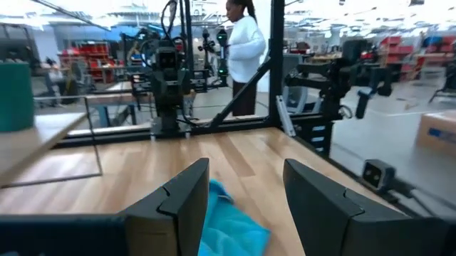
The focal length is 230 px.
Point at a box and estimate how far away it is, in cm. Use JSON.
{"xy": [436, 137], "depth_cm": 253.2}
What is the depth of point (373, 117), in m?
3.784
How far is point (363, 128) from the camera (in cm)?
330.9
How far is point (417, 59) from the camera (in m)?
4.310
